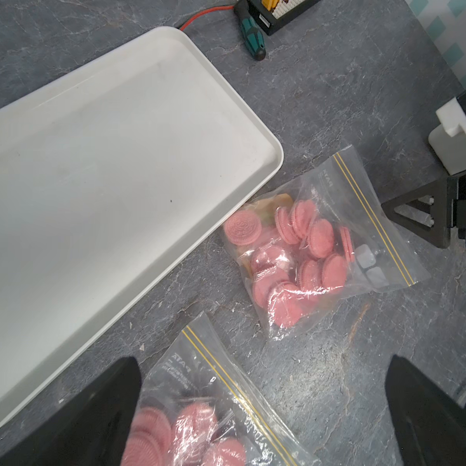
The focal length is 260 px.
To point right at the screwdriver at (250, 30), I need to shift 0.013 meters left and 0.152 meters up.
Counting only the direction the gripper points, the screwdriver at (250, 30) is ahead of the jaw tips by 0.374 meters.
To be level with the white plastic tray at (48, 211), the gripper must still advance 0.182 meters.
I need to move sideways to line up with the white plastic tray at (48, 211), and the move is 0.216 meters left.
